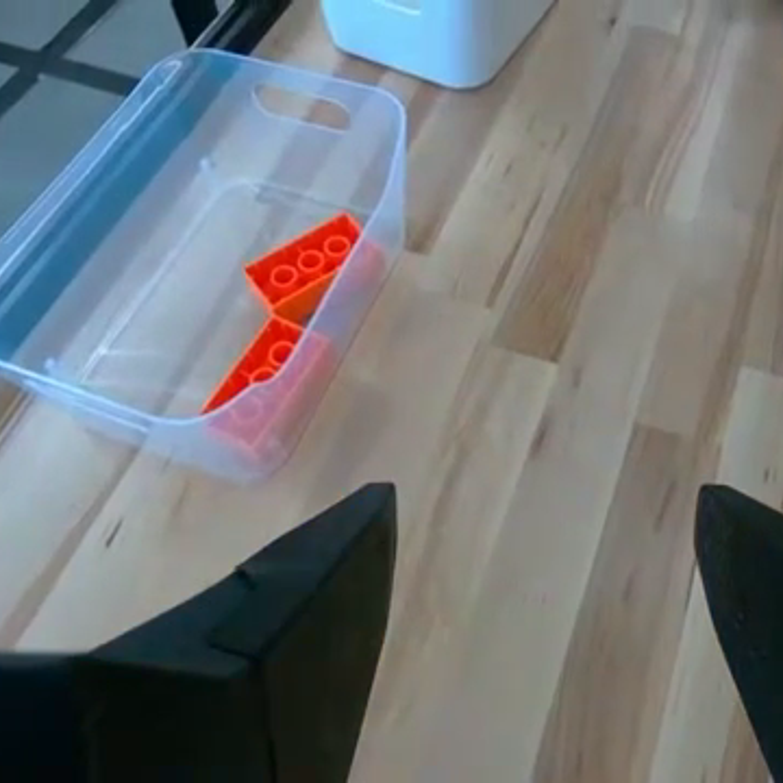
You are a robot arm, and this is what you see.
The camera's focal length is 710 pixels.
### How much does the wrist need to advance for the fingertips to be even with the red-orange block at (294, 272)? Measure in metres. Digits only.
0.255

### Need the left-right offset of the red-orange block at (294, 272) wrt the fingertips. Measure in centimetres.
11.1 to the left

